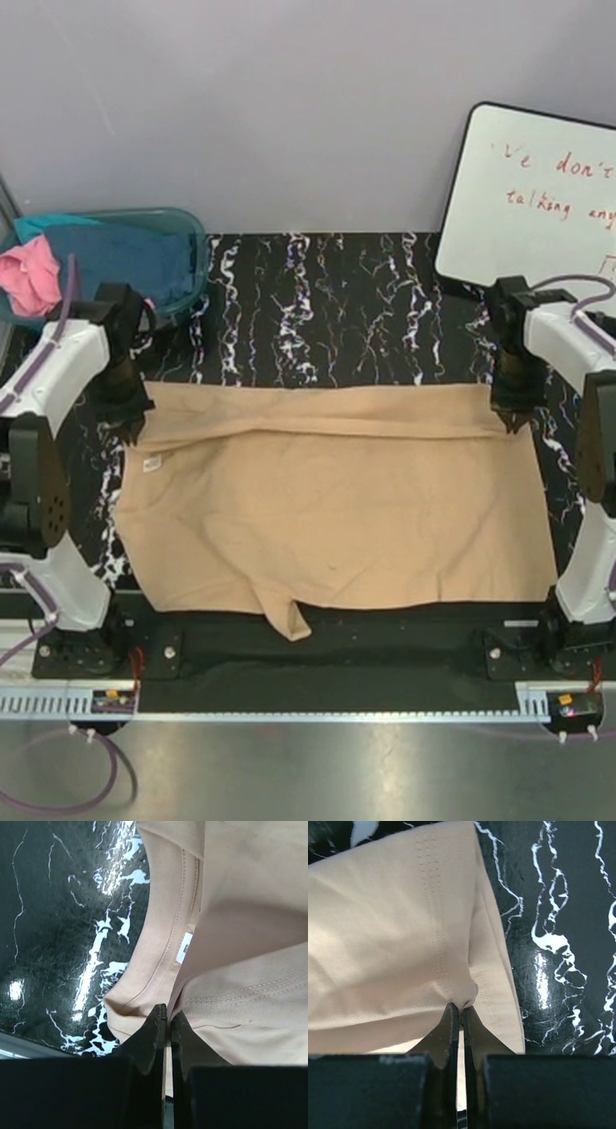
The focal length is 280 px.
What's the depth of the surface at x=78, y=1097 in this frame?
3.3 cm or so.
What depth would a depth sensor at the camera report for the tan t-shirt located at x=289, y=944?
I'd estimate 16.5 cm.
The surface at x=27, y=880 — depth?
It's about 19.5 cm away.
